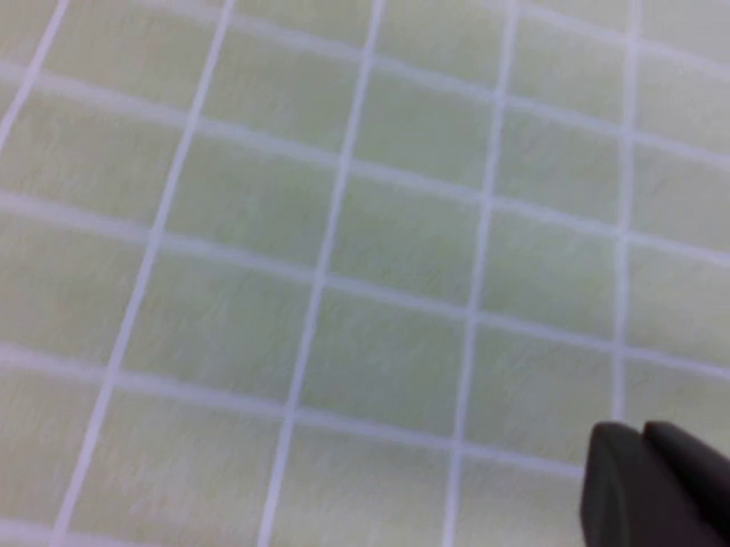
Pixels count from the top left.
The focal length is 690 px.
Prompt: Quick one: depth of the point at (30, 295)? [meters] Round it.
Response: Approximately 0.19m.

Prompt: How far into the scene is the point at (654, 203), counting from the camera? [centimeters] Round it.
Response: 24cm.

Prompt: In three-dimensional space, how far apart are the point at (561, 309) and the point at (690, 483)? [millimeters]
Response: That's roughly 130mm.

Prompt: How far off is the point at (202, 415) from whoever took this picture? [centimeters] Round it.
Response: 19cm or so.

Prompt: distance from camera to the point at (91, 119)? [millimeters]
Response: It's 207mm away.

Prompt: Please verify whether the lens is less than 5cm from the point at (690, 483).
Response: no

